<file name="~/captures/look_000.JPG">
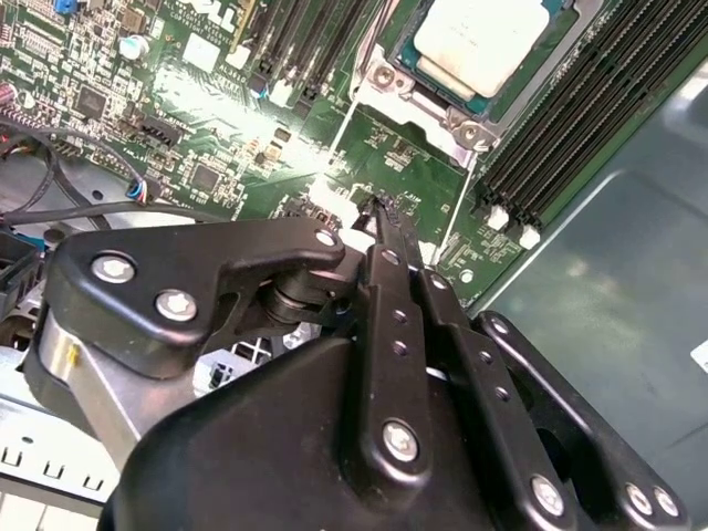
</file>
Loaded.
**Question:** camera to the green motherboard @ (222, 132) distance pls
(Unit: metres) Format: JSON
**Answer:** {"value_m": 0.205}

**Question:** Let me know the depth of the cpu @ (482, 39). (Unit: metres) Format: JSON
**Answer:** {"value_m": 0.176}

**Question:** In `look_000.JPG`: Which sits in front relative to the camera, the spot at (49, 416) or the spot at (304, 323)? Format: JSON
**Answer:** {"value": "spot at (304, 323)"}

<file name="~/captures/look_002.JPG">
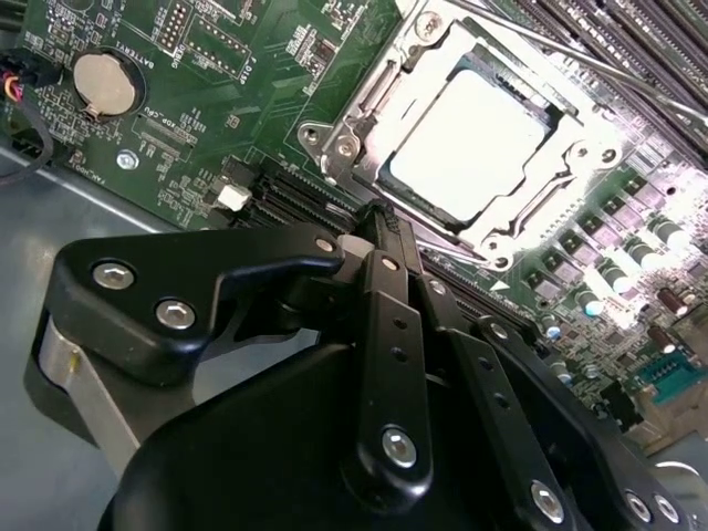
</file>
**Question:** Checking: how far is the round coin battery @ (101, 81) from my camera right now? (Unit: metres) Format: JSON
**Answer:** {"value_m": 0.144}

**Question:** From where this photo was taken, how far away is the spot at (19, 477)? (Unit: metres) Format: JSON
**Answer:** {"value_m": 0.231}

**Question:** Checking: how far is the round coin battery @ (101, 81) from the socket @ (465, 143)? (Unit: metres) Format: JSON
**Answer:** {"value_m": 0.124}

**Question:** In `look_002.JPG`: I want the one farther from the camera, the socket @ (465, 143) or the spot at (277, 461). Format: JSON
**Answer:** {"value": "socket @ (465, 143)"}

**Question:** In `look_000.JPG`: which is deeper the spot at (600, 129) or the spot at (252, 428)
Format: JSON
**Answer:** {"value": "spot at (600, 129)"}

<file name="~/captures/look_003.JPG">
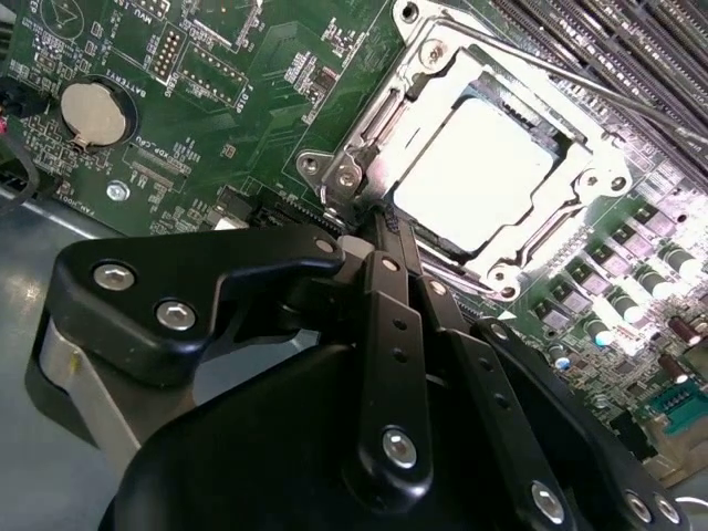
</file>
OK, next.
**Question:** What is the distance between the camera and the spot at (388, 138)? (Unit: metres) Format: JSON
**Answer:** {"value_m": 0.142}

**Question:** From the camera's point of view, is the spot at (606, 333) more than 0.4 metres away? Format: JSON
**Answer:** {"value": false}

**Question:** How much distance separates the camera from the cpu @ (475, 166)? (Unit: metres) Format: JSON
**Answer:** {"value_m": 0.144}

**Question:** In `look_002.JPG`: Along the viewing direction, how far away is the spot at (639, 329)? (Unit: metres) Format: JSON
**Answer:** {"value_m": 0.205}

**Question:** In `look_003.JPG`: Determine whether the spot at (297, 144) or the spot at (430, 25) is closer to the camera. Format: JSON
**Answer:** {"value": "spot at (430, 25)"}

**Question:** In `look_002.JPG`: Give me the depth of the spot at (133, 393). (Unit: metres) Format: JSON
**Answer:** {"value_m": 0.070}

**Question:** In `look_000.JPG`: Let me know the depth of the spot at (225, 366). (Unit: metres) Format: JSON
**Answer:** {"value_m": 0.178}

